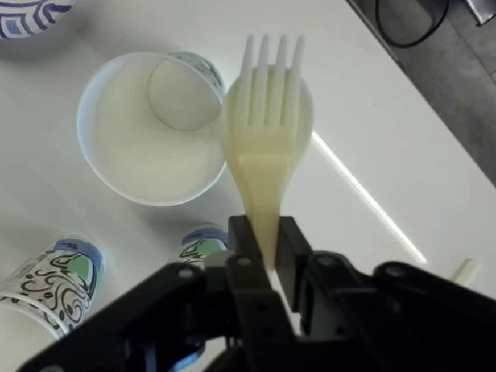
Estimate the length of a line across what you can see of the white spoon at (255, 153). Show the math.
Actual size ≈ 3.5 cm
Endpoints: (224, 153), (304, 153)
Size in pixels = 304 - 224 = 80 px
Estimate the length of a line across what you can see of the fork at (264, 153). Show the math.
Actual size ≈ 3.5 cm
Endpoints: (224, 153), (304, 153)
Size in pixels = 304 - 224 = 80 px
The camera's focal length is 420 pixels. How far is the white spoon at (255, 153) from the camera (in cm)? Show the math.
Depth = focal length · actual size / size in pixels = 420 · 3.5 / 80 = 18.4 cm
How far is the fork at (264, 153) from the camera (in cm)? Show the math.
Depth = focal length · actual size / size in pixels = 420 · 3.5 / 80 = 18.4 cm
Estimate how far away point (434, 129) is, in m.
0.311
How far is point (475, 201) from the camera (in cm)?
32.9
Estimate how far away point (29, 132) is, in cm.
36.8
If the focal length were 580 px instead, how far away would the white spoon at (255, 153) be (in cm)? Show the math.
Depth = focal length · actual size / size in pixels = 580 · 3.5 / 80 = 25.4 cm
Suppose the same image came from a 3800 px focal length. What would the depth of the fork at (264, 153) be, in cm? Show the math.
Depth = focal length · actual size / size in pixels = 3800 · 3.5 / 80 = 166.2 cm
